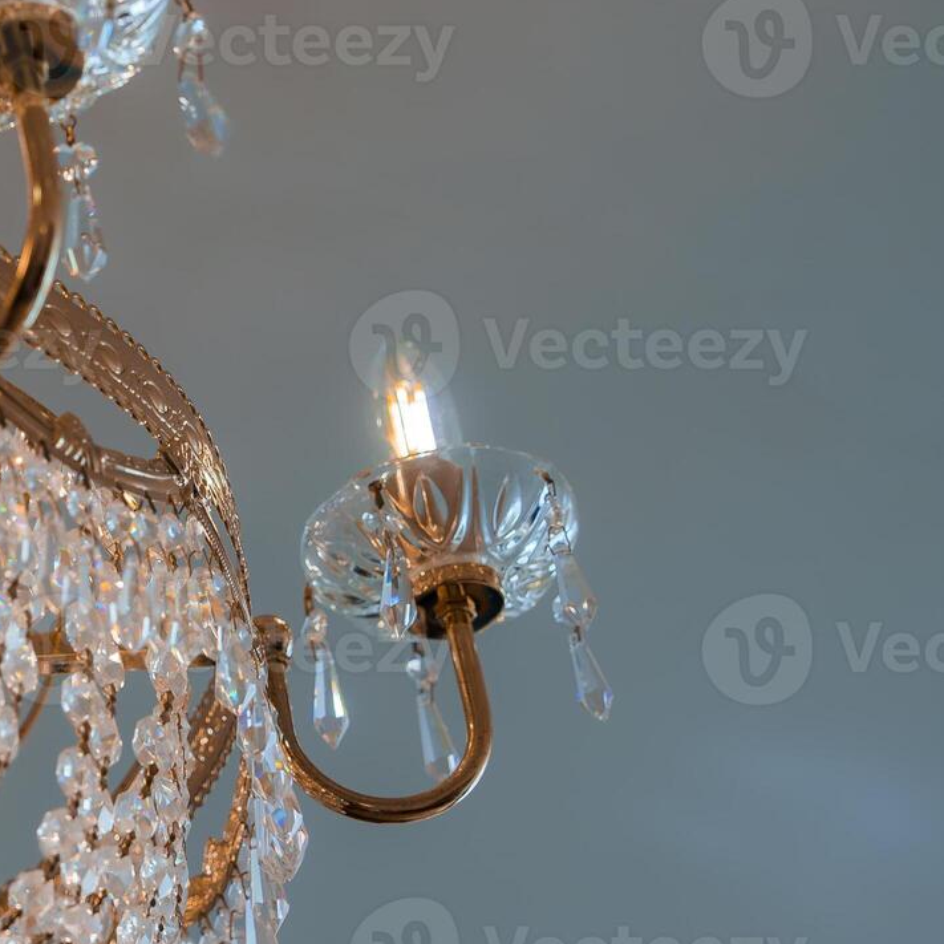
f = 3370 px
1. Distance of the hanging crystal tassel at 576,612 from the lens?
About 129.0 centimetres from the camera.
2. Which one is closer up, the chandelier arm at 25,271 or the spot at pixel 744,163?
That would be the chandelier arm at 25,271.
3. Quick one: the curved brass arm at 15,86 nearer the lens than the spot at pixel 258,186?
Yes.
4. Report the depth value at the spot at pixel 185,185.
Roughly 190.6 centimetres from the viewpoint.
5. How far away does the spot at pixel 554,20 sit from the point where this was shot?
Approximately 184.1 centimetres.
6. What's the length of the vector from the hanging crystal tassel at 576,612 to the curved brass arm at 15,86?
Around 38.0 centimetres.
